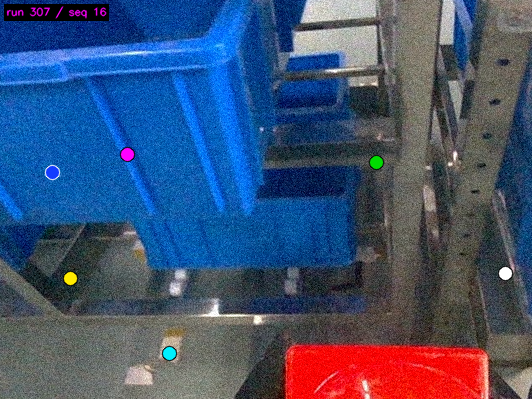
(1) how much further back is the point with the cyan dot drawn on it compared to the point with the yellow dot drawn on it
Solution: 160 mm
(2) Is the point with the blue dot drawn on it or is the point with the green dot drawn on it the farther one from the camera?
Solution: the point with the green dot drawn on it
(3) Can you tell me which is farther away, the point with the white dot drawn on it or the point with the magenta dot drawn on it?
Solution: the point with the white dot drawn on it
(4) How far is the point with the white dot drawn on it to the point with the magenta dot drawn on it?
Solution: 624 mm
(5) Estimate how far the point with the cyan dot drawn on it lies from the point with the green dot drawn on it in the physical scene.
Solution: 791 mm
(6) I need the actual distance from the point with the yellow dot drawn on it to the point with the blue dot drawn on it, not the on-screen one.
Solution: 617 mm
